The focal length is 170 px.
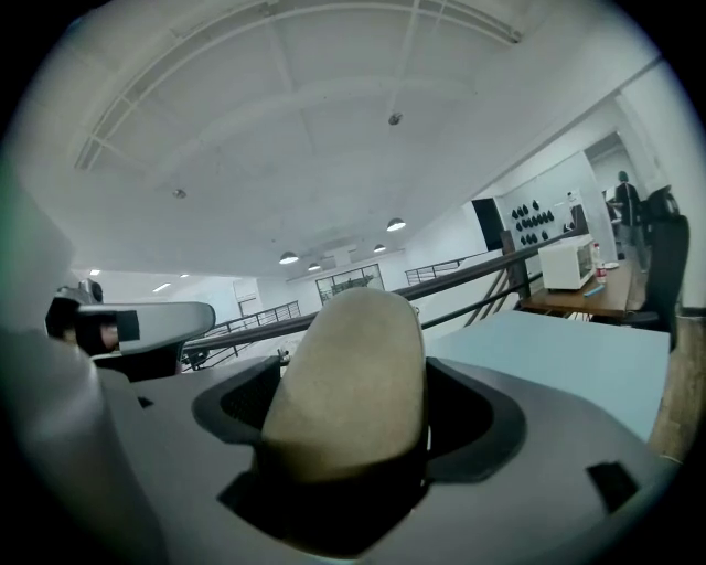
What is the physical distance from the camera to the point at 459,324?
234.5 centimetres

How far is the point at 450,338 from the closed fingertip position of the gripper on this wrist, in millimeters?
778

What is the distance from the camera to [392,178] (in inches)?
144.27

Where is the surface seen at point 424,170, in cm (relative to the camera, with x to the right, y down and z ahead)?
(168.0, -262.1, 341.7)

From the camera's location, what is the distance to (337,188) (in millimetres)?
3626

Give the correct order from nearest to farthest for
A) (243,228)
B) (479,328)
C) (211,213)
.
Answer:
1. (479,328)
2. (211,213)
3. (243,228)

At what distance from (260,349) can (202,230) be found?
315.6 centimetres

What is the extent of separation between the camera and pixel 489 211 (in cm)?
329.2

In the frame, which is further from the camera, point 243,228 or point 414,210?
point 414,210

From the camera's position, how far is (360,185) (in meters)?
3.762

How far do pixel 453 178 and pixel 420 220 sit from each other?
1907mm

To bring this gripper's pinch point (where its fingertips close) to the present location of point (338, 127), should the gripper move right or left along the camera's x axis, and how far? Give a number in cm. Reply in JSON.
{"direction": "left", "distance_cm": 24.6}

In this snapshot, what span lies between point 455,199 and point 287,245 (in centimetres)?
514.8

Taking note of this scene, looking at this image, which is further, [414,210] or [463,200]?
[414,210]

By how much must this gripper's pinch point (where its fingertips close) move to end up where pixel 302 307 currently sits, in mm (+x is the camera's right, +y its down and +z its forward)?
(-2415, 1263, 7487)

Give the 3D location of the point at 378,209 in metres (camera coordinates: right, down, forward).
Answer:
(0.781, -2.229, 5.012)

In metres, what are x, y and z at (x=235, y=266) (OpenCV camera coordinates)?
(-3.347, -0.365, 4.115)

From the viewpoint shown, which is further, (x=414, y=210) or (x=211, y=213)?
(x=414, y=210)

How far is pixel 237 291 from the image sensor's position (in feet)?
17.283

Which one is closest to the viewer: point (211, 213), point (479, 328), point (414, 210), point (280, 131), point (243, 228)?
point (479, 328)

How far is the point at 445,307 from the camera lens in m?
2.429

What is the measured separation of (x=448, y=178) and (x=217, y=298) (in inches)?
307.83

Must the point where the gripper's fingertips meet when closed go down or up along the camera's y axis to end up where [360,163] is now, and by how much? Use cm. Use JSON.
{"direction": "up", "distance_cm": 243.0}

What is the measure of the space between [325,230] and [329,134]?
3433 millimetres

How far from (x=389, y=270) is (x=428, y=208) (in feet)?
12.346

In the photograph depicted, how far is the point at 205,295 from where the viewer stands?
5.087 metres

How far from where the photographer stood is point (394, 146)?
8.784 feet
